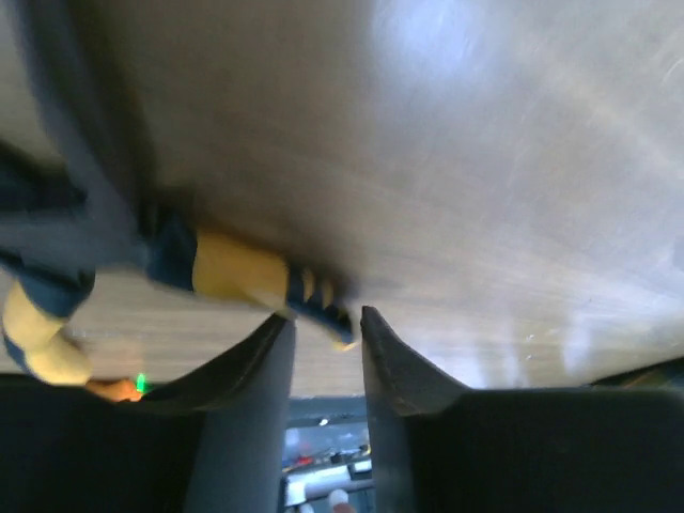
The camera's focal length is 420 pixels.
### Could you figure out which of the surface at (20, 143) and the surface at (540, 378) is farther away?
the surface at (540, 378)

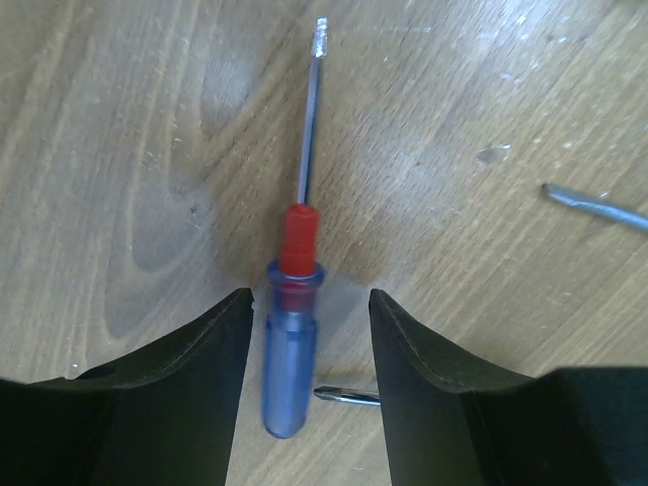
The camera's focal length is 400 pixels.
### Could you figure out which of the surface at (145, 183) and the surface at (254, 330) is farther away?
the surface at (254, 330)

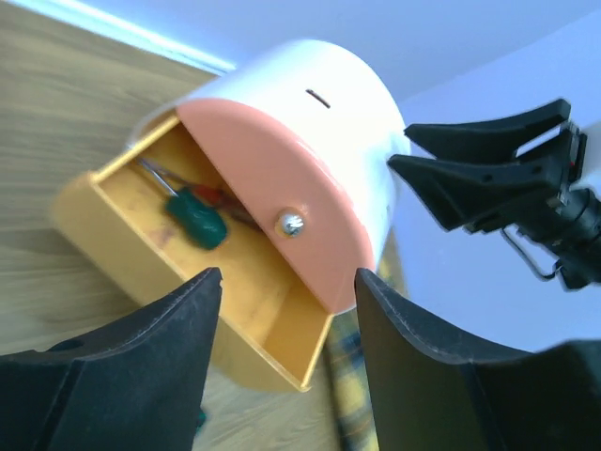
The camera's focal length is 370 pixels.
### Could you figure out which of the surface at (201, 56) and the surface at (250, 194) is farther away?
the surface at (201, 56)

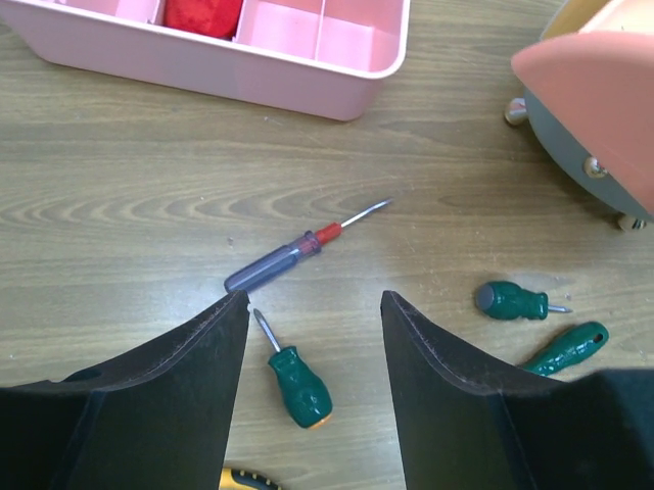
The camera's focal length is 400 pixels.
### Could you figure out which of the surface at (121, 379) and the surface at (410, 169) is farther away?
the surface at (410, 169)

